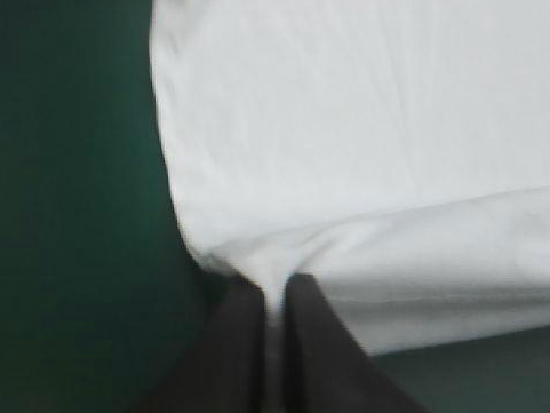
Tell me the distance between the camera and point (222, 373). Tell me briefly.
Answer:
Maybe 0.081 m.
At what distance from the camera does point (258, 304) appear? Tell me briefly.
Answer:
Approximately 0.104 m.
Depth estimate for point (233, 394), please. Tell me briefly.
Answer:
About 0.076 m from the camera.
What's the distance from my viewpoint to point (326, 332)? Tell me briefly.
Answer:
Approximately 0.093 m.
